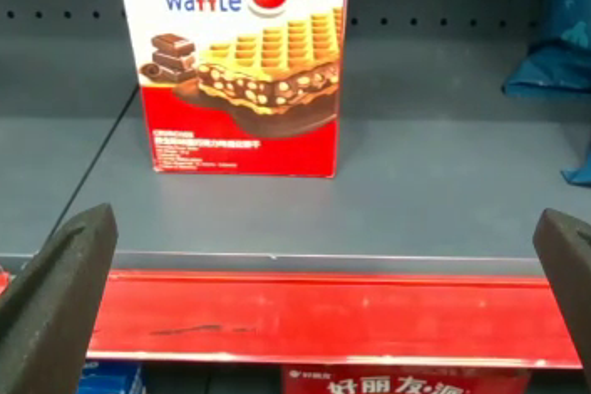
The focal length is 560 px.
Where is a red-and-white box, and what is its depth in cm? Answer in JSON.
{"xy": [235, 0], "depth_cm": 23.0}
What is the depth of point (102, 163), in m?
0.301
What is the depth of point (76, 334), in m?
0.099
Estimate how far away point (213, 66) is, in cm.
24.8
